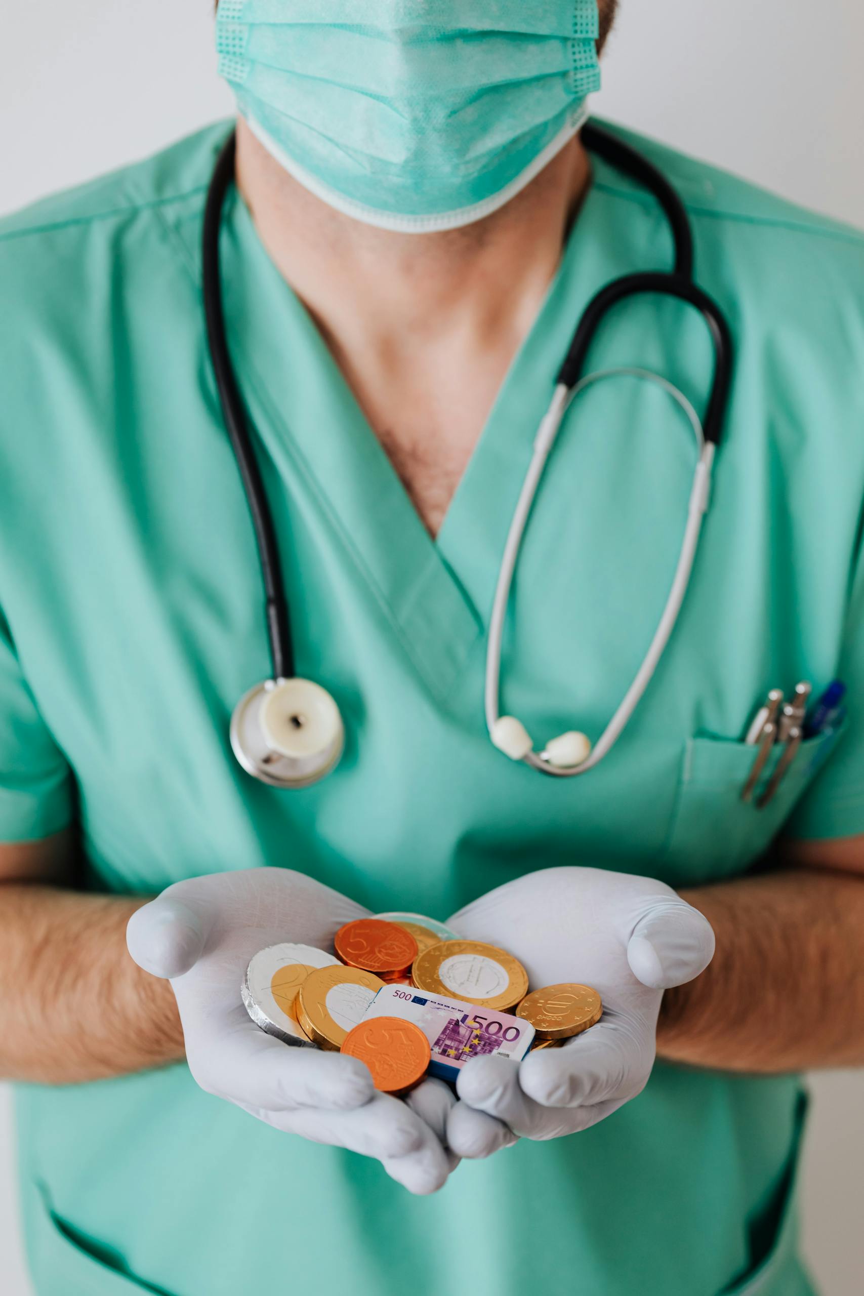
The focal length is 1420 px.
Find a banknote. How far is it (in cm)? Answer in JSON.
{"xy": [454, 1028], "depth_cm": 48.7}
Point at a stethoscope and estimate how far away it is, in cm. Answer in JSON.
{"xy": [307, 711], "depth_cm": 55.7}
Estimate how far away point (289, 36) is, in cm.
53.7
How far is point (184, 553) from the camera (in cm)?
57.0
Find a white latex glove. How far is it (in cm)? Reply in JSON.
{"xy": [259, 1060], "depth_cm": 44.0}
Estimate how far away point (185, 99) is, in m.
0.72
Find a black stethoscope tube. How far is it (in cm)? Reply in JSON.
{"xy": [241, 422], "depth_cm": 57.7}
